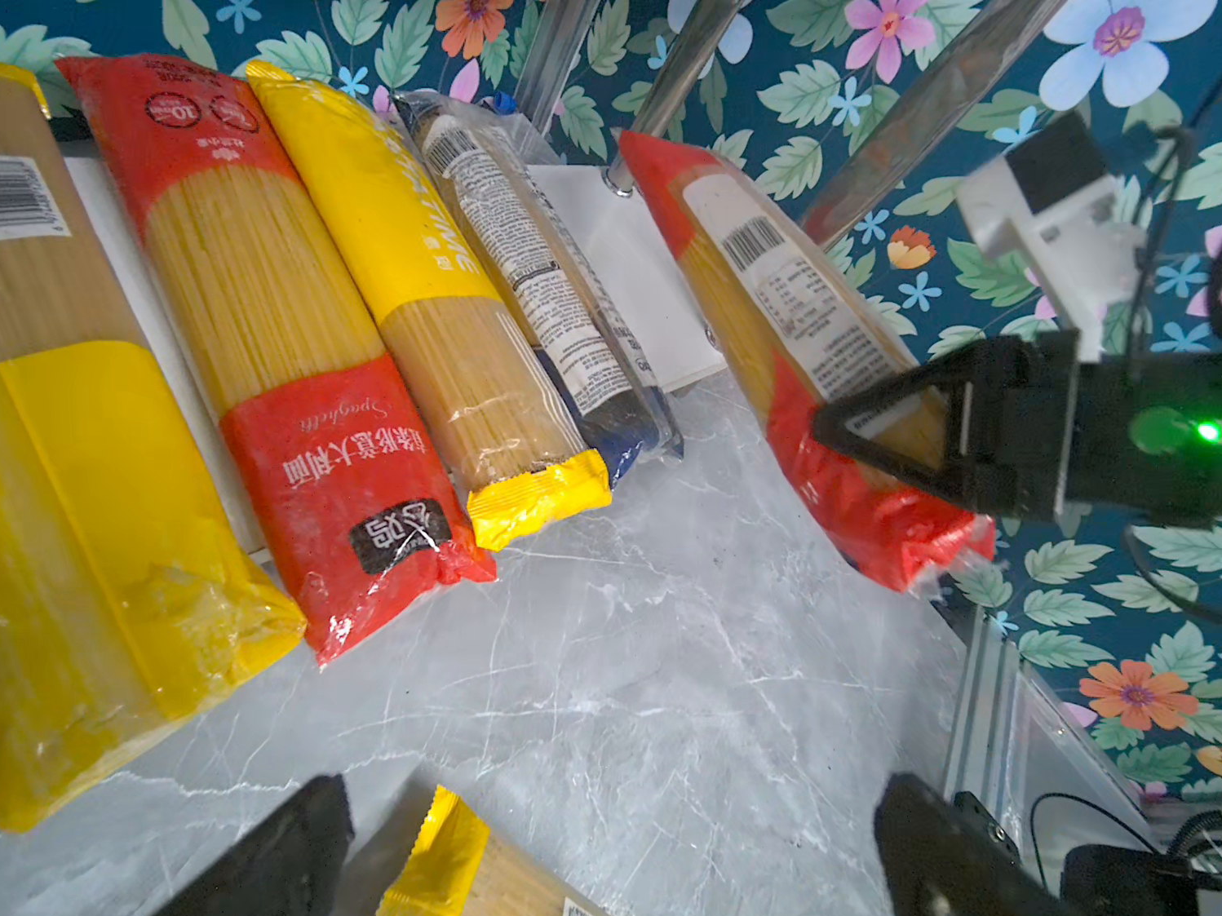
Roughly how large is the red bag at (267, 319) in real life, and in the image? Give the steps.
Real size: about 27.1 cm
Opposite edges: (141, 56), (405, 608)
Apparent size = sqrt((405 - 141)^2 + (608 - 56)^2) = 612 px
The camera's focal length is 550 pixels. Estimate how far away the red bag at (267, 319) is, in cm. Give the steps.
Distance from the camera = focal length * real size / apparent size = 550 * 27.1 / 612 = 24.4 cm
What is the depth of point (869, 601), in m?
0.535
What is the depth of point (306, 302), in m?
0.244
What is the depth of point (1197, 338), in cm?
42.4
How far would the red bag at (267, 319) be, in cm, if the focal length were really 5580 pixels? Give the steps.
Distance from the camera = focal length * real size / apparent size = 5580 * 27.1 / 612 = 247.1 cm
